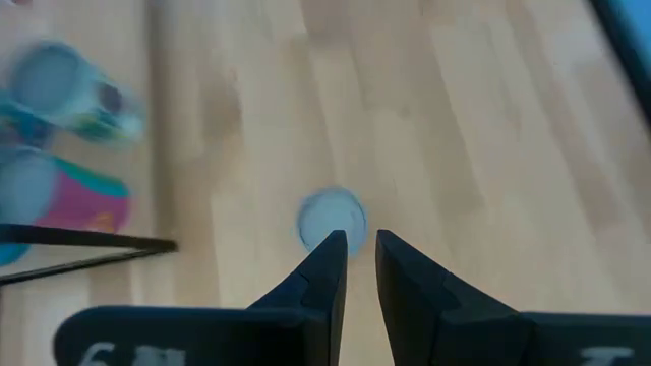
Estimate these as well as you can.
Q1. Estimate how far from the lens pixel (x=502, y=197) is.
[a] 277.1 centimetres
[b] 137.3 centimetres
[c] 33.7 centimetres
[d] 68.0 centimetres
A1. c

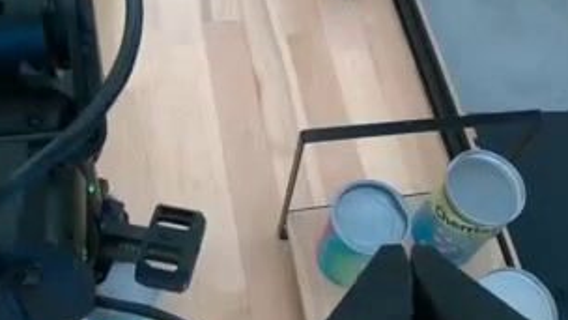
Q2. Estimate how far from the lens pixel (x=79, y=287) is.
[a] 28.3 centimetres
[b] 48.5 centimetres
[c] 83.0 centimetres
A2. a

